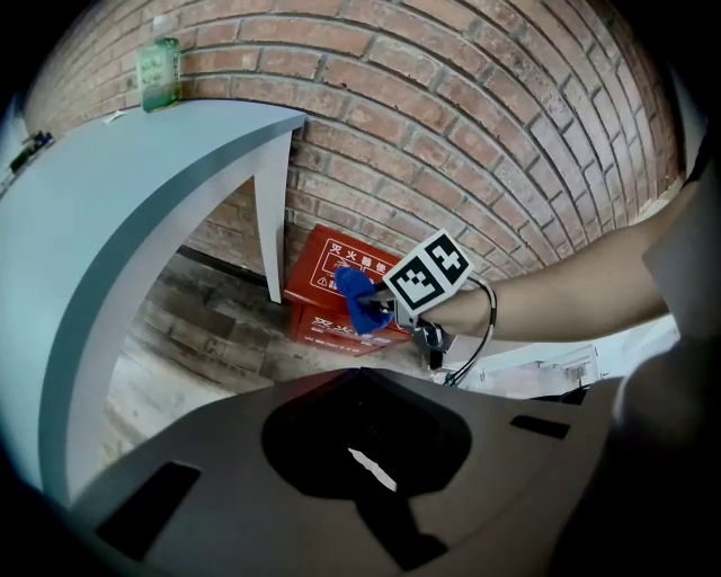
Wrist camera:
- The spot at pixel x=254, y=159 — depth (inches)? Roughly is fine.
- About 7 inches from the camera.
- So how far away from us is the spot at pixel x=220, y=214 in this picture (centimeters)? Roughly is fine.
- About 45 centimeters.
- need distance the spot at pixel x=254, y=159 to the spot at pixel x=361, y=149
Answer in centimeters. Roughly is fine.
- roughly 20 centimeters
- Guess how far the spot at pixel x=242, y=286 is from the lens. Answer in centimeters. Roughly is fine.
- Looks like 77 centimeters.
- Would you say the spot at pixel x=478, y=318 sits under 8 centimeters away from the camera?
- No
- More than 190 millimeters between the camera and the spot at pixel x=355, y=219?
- Yes
